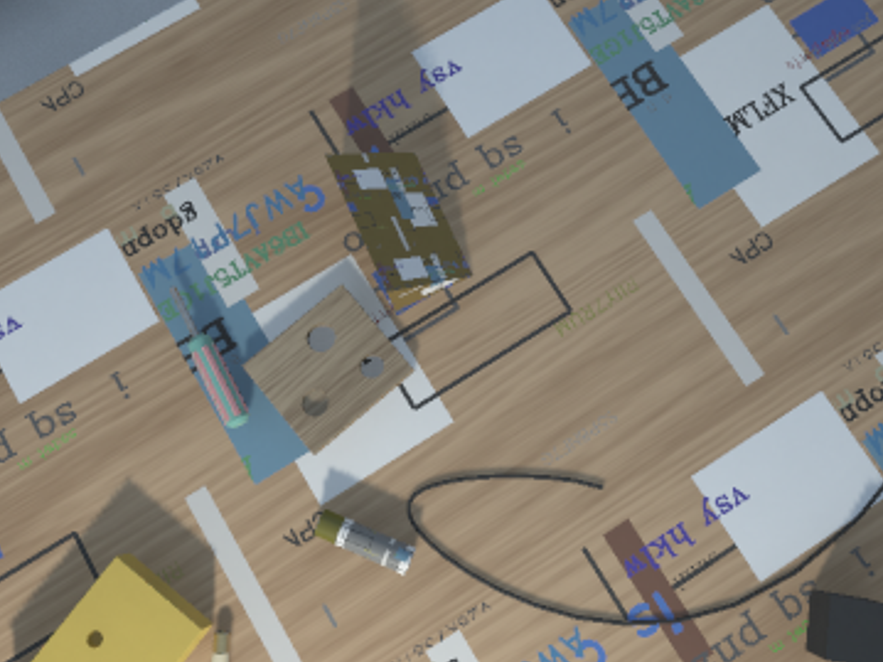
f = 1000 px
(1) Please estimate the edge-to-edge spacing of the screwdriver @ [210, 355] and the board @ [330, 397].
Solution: 0.4 inches.
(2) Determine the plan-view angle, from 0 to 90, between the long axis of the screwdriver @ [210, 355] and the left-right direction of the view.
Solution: 61°.
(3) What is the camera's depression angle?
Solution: 81°.
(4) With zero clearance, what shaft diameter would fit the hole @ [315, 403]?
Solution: 0.7 inches.
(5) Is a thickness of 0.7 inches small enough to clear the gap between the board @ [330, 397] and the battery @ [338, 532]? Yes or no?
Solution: Yes.
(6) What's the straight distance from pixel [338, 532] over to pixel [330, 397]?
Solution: 3.5 inches.
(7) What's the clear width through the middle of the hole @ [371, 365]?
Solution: 0.7 inches.
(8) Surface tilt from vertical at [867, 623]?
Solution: 90°.
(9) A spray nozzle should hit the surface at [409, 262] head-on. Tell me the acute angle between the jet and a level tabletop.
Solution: 40°.
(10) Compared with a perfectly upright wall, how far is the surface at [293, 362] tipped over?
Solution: 90°.
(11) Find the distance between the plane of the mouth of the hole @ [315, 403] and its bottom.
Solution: 0.2 inches.
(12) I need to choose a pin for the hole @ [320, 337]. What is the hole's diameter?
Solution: 0.8 inches.
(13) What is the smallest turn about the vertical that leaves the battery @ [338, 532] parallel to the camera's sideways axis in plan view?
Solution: 23°.
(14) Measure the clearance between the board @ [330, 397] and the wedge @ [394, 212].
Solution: 0.6 inches.
